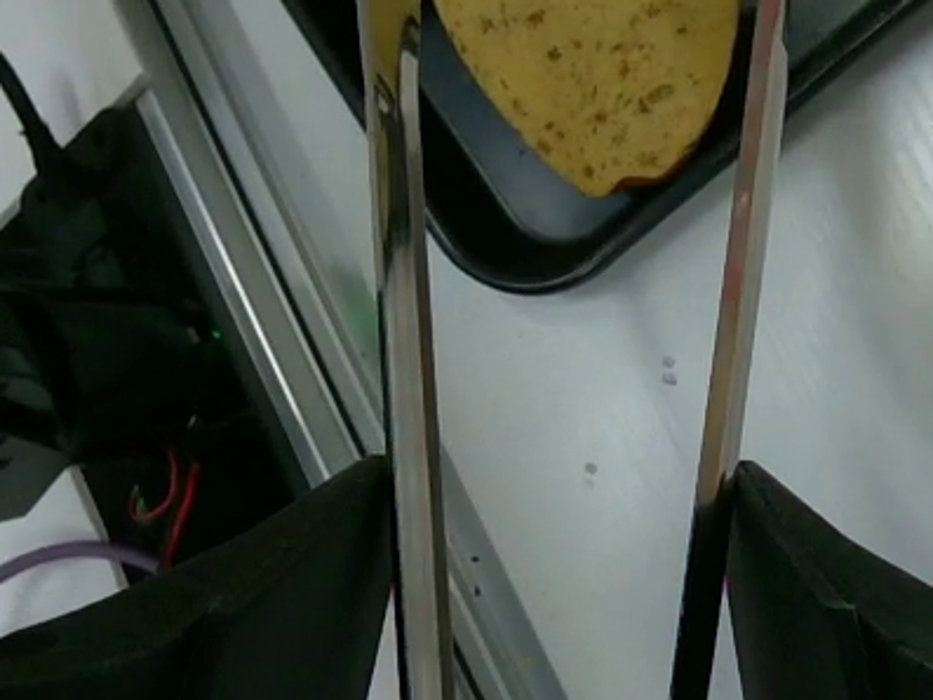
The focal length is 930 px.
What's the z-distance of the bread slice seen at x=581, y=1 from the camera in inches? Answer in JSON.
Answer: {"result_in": 9.9}
